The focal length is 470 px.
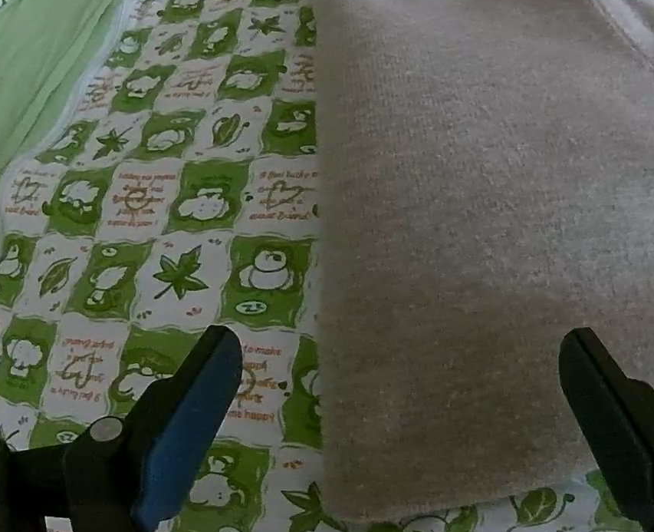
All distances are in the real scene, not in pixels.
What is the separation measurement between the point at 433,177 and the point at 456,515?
121mm

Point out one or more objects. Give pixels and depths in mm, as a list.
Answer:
- green-and-white checked quilt (165,180): 248 mm
- folded beige knitted garment (508,209): 149 mm

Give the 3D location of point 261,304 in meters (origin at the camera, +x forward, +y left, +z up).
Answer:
(0.208, 0.029, -0.017)

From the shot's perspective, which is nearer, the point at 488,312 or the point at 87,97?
the point at 488,312

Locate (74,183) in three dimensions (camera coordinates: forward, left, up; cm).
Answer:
(24.8, 15.0, 4.3)

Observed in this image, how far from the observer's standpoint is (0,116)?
297 mm

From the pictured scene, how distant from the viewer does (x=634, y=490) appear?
0.215 ft

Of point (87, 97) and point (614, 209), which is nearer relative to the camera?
point (614, 209)

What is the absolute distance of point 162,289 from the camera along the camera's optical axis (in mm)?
217

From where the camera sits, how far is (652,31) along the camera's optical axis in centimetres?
20.5

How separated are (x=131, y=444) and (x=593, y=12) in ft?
0.91

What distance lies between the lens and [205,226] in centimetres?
23.2

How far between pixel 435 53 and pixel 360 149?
0.06 m

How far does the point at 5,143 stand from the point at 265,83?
0.659 feet

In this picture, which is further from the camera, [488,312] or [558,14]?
[558,14]

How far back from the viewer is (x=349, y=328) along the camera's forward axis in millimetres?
154

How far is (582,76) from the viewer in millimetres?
178

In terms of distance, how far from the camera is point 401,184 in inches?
6.14
